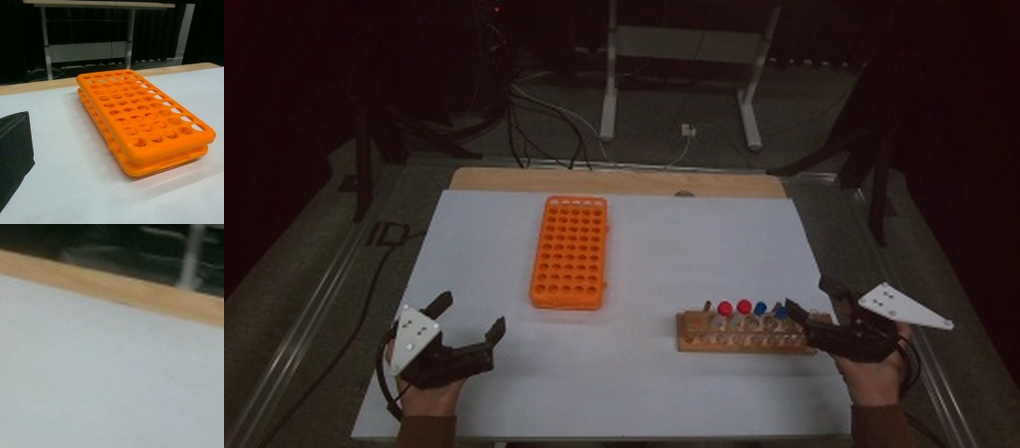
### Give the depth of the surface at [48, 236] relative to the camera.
It's roughly 202.8 cm from the lens.

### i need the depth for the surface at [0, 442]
30.8 cm.

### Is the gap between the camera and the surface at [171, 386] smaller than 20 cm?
No

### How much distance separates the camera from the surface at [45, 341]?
Looks like 41.4 cm.

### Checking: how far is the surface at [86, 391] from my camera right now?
Roughly 36.2 cm.

